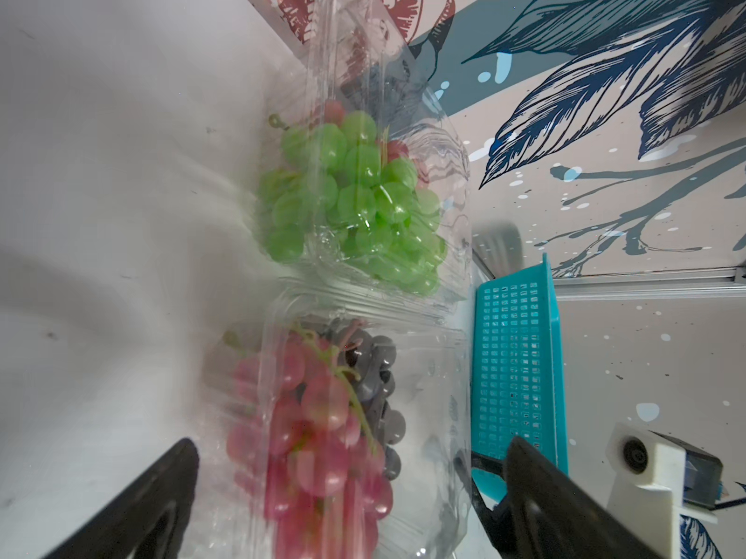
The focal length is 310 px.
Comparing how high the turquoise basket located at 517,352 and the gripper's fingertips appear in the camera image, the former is higher.
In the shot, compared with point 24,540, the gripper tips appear higher.
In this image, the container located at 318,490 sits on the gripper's left.
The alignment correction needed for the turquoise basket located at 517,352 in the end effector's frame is 0.235 m to the right and 0.202 m down.
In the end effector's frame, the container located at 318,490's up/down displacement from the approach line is 0.024 m down.
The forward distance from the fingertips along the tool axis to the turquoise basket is 0.282 m.
